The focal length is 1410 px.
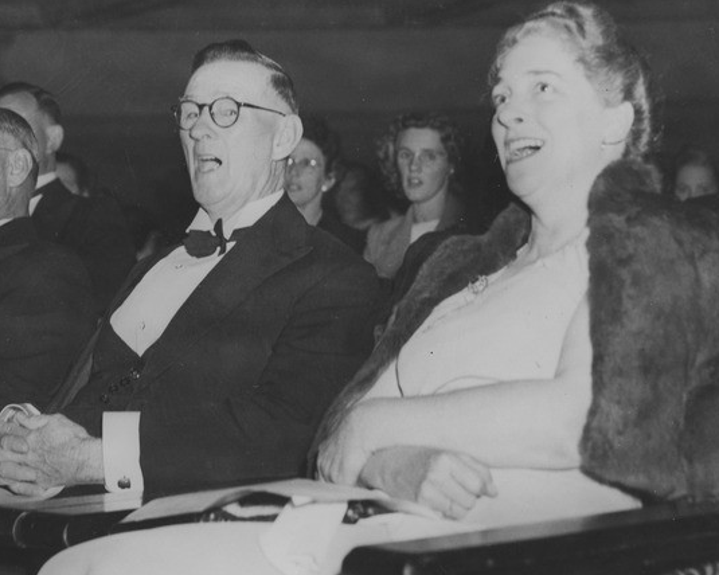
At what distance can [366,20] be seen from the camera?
900 cm

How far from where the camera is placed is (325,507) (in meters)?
1.70

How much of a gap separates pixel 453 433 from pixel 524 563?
300 mm

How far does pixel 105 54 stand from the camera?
863 cm

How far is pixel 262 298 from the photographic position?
7.48ft

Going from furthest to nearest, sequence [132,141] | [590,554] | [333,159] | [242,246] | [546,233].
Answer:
[132,141]
[333,159]
[242,246]
[546,233]
[590,554]

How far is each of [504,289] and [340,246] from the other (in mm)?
491

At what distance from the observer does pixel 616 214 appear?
5.89ft

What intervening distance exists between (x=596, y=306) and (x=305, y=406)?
60cm

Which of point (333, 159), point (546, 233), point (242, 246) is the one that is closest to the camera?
point (546, 233)

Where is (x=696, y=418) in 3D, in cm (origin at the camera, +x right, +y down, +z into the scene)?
(41, 16, 175)

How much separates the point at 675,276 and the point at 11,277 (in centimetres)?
145

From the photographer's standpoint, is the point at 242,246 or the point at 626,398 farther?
the point at 242,246

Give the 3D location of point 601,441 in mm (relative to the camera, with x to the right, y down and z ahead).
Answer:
(284, 181, 1699)

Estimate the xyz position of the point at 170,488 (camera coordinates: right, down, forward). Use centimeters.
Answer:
(-29, 30, 213)

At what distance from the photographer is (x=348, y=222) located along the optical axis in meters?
5.65

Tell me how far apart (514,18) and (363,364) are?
7.24m

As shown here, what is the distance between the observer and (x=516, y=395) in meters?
1.75

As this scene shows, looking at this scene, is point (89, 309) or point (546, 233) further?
point (89, 309)

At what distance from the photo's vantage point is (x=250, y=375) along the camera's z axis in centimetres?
225

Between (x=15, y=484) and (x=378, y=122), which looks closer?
(x=15, y=484)

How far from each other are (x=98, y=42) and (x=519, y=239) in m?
7.07

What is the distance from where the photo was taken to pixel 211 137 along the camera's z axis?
242 centimetres
